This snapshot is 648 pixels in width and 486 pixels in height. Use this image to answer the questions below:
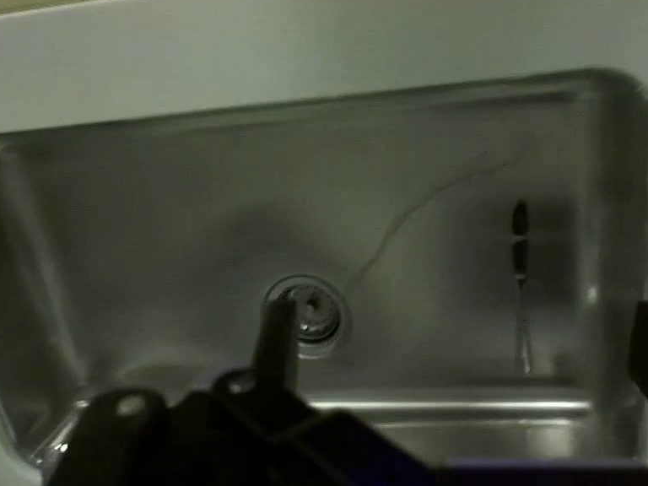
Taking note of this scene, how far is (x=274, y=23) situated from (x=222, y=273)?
1.171 ft

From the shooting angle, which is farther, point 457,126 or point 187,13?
point 457,126

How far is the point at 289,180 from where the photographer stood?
713 millimetres

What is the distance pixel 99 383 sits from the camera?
2.842ft

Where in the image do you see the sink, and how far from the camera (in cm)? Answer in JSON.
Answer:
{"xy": [155, 227], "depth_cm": 77.0}

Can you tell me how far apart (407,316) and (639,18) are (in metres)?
0.413

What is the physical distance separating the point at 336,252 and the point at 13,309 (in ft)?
1.325

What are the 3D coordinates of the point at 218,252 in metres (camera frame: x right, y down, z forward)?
(-0.130, 0.012, 0.768)

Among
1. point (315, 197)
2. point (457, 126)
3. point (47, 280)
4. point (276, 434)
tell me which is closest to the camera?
point (276, 434)

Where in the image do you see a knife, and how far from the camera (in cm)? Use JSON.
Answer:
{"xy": [521, 277], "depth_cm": 69.7}

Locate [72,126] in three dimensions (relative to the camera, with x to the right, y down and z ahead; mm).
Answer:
(-231, -107, 582)

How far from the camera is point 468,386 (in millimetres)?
755

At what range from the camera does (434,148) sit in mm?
665

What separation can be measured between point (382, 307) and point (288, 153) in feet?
0.713

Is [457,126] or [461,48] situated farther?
[457,126]

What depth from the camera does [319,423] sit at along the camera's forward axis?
0.318 ft

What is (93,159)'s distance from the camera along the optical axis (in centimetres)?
75.0

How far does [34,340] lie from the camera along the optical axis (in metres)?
0.805

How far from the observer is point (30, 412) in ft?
2.603
